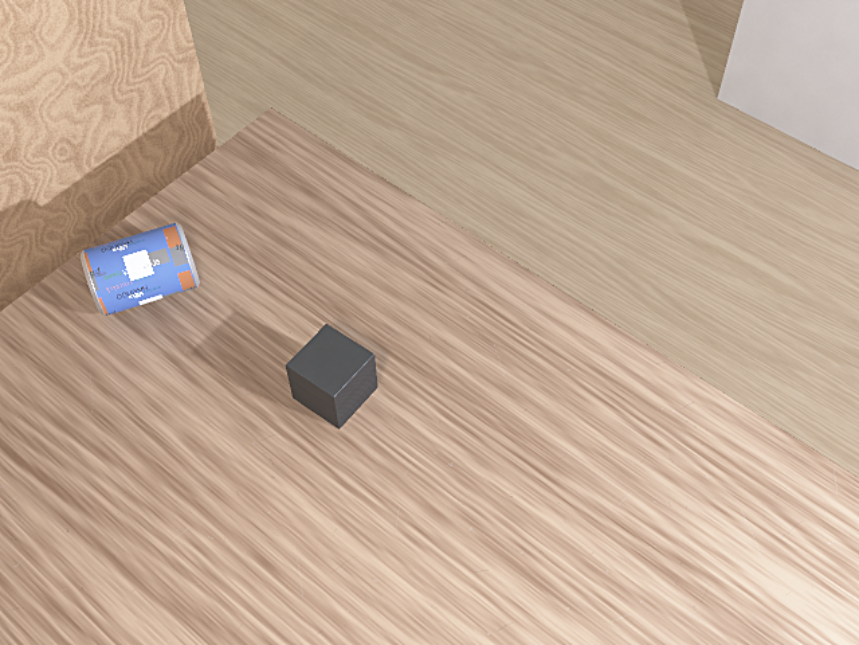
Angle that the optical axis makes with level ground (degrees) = 54 degrees
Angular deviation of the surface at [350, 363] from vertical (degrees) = 90 degrees
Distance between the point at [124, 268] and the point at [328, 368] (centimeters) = 25 cm
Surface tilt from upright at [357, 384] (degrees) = 0 degrees
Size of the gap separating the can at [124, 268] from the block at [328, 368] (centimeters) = 16 cm
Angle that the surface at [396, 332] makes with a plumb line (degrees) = 90 degrees
